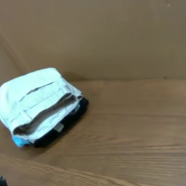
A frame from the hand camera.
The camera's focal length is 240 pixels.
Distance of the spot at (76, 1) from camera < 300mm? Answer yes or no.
no
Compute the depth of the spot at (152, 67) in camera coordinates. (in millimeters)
769mm
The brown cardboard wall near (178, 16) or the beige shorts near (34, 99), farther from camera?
the beige shorts
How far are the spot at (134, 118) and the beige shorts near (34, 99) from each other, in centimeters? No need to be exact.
32cm
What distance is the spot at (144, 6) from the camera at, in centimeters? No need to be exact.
64cm
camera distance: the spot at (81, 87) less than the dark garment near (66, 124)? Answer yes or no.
no
